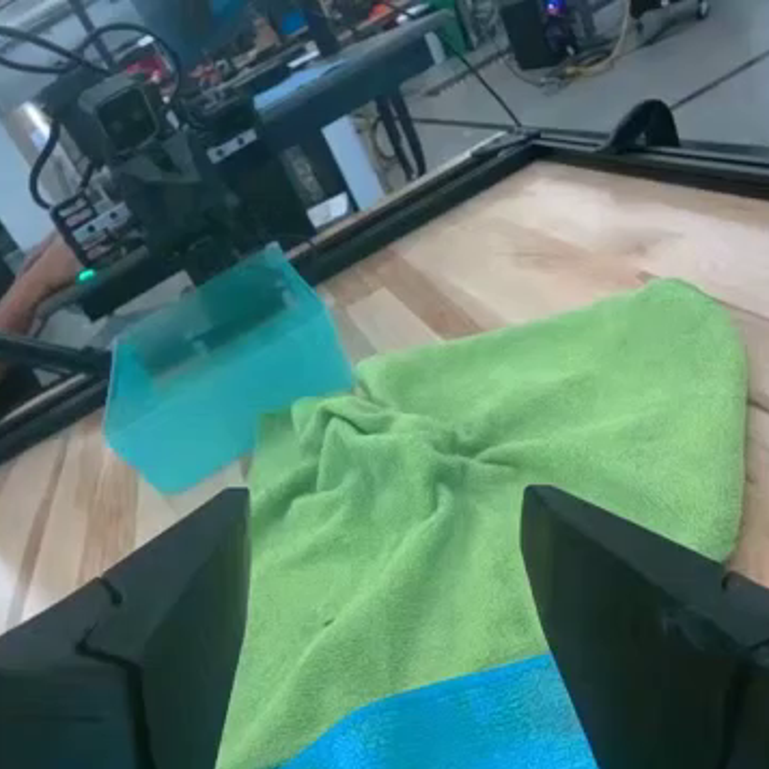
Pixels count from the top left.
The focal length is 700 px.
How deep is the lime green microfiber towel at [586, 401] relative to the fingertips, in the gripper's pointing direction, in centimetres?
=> Roughly 24.6 cm.
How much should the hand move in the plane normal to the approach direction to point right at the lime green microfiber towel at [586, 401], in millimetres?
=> Right 131 mm; down 78 mm.
